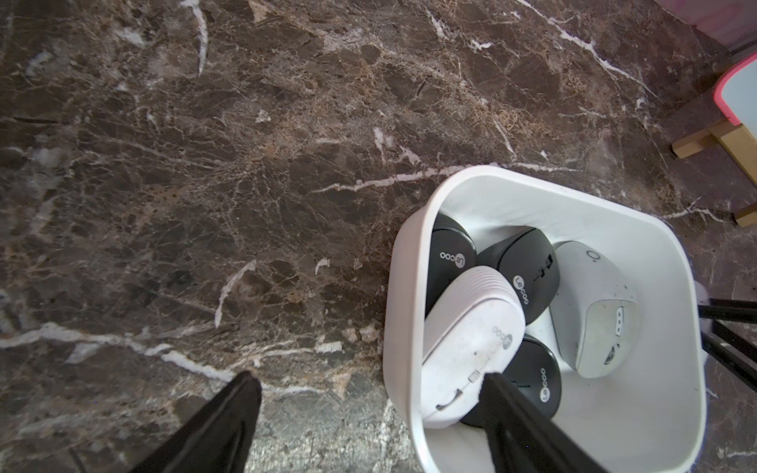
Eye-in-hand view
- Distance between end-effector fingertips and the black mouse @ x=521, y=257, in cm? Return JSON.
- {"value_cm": 15.8}
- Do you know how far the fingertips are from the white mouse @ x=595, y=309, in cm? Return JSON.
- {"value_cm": 21.2}
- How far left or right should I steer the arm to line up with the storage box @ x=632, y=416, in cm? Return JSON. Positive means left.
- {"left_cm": -21.0}
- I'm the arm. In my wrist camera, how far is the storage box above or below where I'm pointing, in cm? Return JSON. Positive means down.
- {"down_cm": 12.9}
